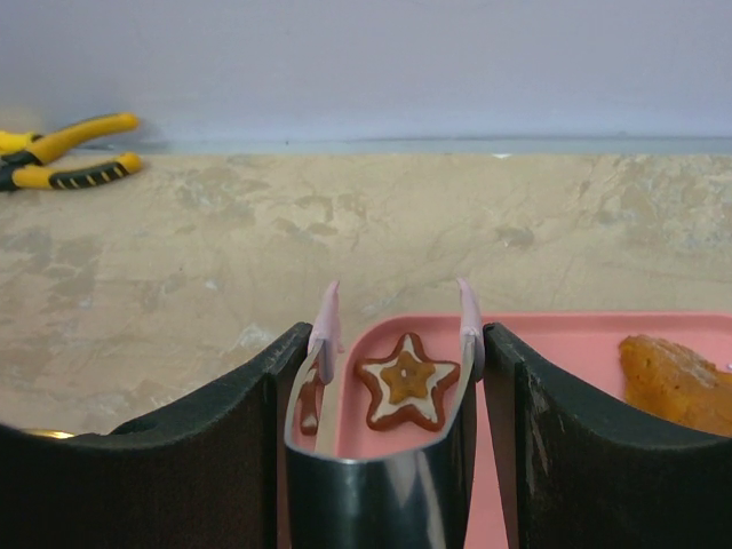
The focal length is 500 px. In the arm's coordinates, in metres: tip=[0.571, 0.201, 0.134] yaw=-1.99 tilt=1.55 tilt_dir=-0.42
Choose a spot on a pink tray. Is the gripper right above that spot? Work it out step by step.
Pink tray: pixel (573, 343)
Where the gripper would land: (420, 448)
Error right in the image ≈ 0.081 m
Error up in the image ≈ 0.050 m
Image right, in the arm's axes = (cos(yaw), sin(yaw)) = (cos(-1.99), sin(-1.99)) = (-0.407, -0.913)
Image up, in the arm's axes = (-sin(yaw), cos(yaw)) = (0.913, -0.407)
Move = error right × image right + error up × image up = 0.081 × (-0.407, -0.913) + 0.050 × (0.913, -0.407) = (0.013, -0.094) m
Target = tip + move = (0.571, 0.201) + (0.013, -0.094) = (0.584, 0.107) m
Length of the move = √(0.013² + (-0.094)²) = 0.095 m
Lined up (within 0.02 m)? 0.095 ≥ 0.02, so no
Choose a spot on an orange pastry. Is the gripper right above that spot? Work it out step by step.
Orange pastry: pixel (693, 383)
Where the gripper would land: (420, 448)
Error right in the image ≈ 0.124 m
Error up in the image ≈ 0.018 m
Image right, in the arm's axes = (cos(yaw), sin(yaw)) = (cos(-1.99), sin(-1.99)) = (-0.407, -0.913)
Image up, in the arm's axes = (-sin(yaw), cos(yaw)) = (0.913, -0.407)
Move = error right × image right + error up × image up = 0.124 × (-0.407, -0.913) + 0.018 × (0.913, -0.407) = (-0.034, -0.121) m
Target = tip + move = (0.571, 0.201) + (-0.034, -0.121) = (0.537, 0.080) m
Length of the move = √((-0.034)² + (-0.121)²) = 0.126 m
Lined up (within 0.02 m)? 0.126 ≥ 0.02, so no
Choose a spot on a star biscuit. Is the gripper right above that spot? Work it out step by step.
Star biscuit: pixel (406, 381)
Where the gripper would land: (420, 448)
Error right in the image ≈ -0.005 m
Error up in the image ≈ 0.026 m
Image right, in the arm's axes = (cos(yaw), sin(yaw)) = (cos(-1.99), sin(-1.99)) = (-0.407, -0.913)
Image up, in the arm's axes = (-sin(yaw), cos(yaw)) = (0.913, -0.407)
Move = error right × image right + error up × image up = -0.005 × (-0.407, -0.913) + 0.026 × (0.913, -0.407) = (0.026, -0.006) m
Target = tip + move = (0.571, 0.201) + (0.026, -0.006) = (0.597, 0.195) m
Length of the move = √(0.026² + (-0.006)²) = 0.027 m
Lined up (within 0.02 m)? 0.027 ≥ 0.02, so no
